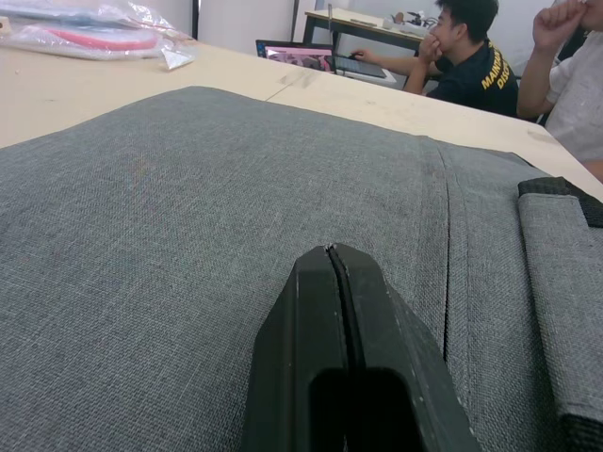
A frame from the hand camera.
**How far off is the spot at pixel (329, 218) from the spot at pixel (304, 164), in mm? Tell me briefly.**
Estimated: 46 mm.

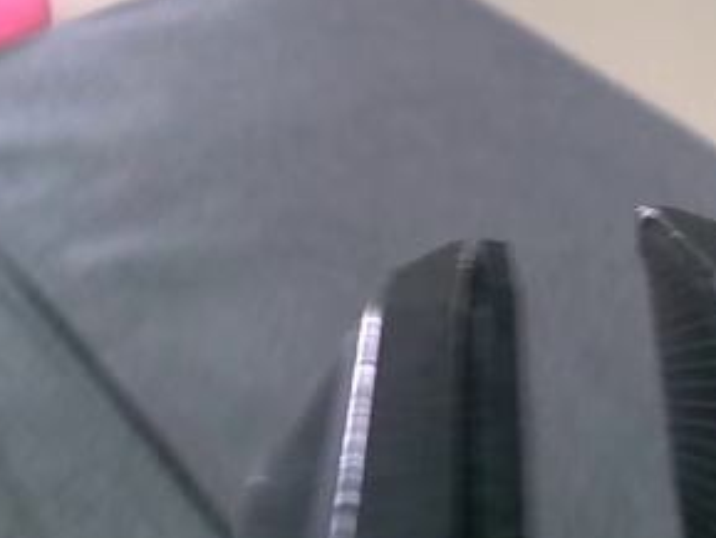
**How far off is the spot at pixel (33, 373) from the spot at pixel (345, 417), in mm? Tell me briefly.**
Estimated: 181 mm.

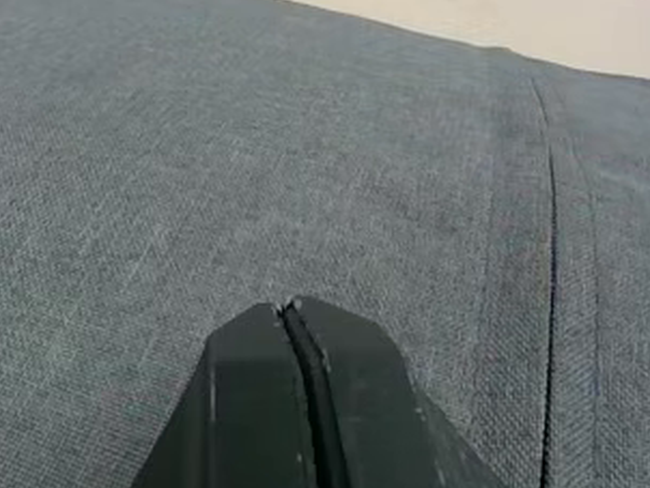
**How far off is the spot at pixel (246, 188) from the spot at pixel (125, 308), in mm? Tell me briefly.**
Estimated: 38 mm.

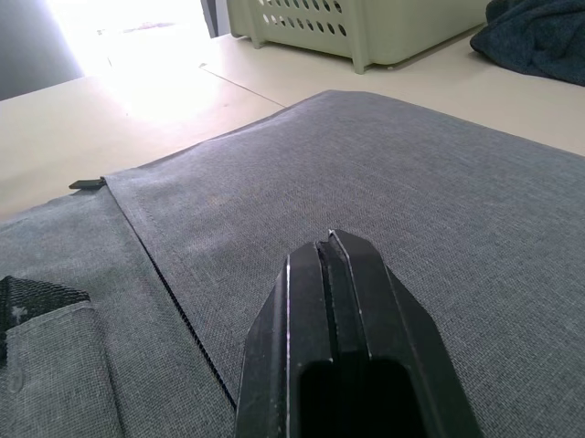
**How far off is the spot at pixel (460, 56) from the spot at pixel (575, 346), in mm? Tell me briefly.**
Estimated: 377 mm.

